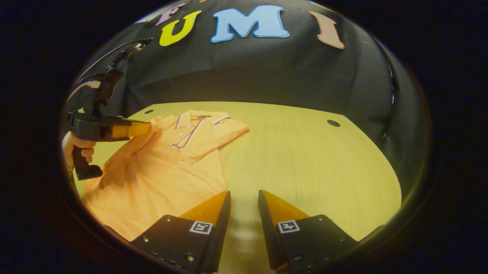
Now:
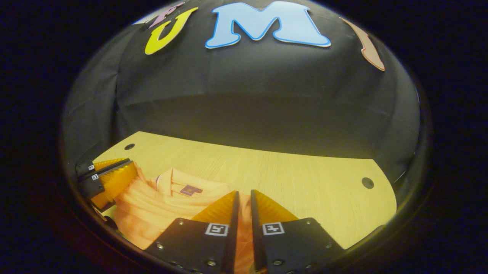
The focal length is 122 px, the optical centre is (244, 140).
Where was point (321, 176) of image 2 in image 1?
[289, 113]
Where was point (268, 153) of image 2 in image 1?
[253, 103]
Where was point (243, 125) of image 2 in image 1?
[236, 86]
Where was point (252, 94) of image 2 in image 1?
[241, 67]
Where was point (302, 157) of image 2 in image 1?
[277, 105]
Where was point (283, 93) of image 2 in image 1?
[260, 65]
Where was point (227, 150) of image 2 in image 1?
[226, 103]
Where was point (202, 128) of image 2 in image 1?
[209, 92]
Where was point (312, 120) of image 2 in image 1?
[280, 81]
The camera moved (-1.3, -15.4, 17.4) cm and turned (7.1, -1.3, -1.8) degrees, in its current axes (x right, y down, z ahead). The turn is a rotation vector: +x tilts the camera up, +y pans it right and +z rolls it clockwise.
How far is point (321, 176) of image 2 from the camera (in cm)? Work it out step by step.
In image 1: (289, 113)
Lens distortion: too large to triangulate
Estimated depth ≈ 24.2 cm
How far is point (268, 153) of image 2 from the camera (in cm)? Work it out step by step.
In image 1: (253, 103)
Lens distortion: too large to triangulate
Estimated depth ≈ 33.5 cm
